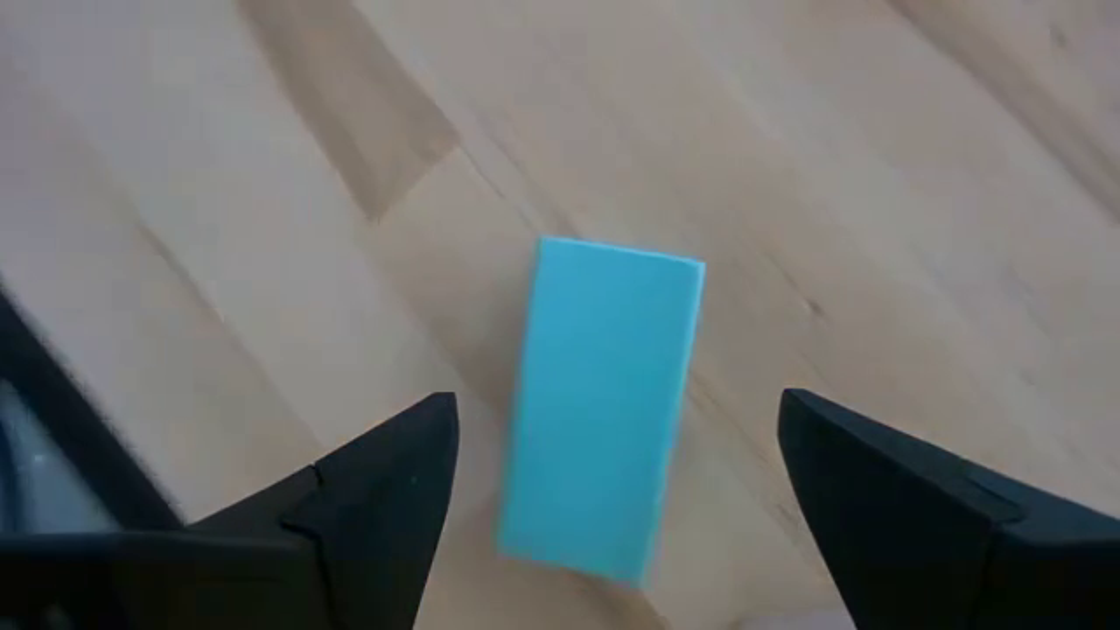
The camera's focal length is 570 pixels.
Prompt: To pick up the teal block at (599, 403), how wide is it across in cm? Number only.
Response: 2.9

Prompt: How long is the teal block at (599, 403) at its longest point in cm? Number only.
Response: 5.8

